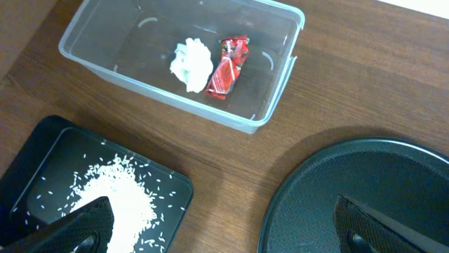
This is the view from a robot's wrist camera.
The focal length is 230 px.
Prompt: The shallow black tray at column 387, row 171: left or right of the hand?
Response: right

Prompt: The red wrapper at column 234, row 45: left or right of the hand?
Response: right

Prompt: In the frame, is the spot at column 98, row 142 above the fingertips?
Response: yes

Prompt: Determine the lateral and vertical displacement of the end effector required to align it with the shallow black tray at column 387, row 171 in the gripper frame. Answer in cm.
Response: right: 25.3 and down: 14.4

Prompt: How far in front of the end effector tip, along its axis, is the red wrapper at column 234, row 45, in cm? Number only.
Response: 34.4

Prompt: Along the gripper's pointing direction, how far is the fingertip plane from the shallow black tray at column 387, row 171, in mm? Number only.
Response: 213

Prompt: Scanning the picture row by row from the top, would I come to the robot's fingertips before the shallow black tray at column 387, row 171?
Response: no

